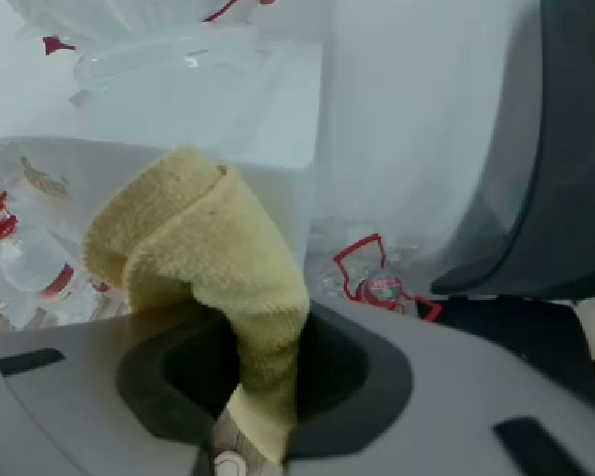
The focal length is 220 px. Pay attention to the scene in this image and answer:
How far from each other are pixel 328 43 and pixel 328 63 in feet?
0.08

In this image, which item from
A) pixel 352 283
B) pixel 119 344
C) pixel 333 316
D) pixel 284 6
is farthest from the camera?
pixel 352 283

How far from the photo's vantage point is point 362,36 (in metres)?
0.20

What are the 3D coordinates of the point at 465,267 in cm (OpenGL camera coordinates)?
(30.9, -6.8, -38.2)

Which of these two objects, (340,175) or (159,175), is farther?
(340,175)

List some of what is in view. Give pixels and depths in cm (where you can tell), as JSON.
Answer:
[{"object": "office chair", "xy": [594, 134]}, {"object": "yellow cloth", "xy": [196, 249], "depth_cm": 7.0}]

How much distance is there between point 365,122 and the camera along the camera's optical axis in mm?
294

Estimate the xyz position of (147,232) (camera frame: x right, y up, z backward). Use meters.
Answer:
(-0.052, 0.000, -0.069)

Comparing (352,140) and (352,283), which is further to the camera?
(352,283)

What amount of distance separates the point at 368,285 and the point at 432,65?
1.082 feet

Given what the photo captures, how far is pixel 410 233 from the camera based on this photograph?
481mm

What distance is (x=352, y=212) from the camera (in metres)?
0.45

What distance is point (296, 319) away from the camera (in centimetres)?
8.6

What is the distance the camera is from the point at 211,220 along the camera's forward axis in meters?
0.07

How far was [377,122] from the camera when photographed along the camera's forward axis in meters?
0.29

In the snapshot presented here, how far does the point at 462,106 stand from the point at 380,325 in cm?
34.4

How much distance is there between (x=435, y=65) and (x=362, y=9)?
120 mm

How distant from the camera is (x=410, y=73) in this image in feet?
0.75
